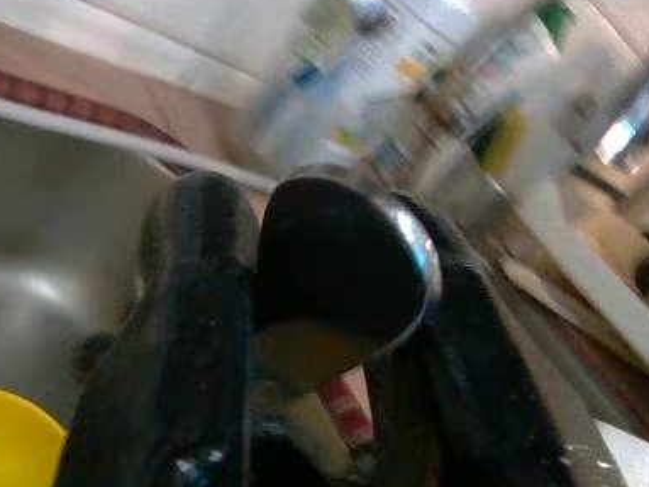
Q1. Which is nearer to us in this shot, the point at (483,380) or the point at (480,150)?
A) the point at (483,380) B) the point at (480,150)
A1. A) the point at (483,380)

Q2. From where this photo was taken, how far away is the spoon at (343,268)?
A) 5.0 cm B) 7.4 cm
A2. B) 7.4 cm

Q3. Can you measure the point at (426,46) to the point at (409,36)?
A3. 2.0 cm.

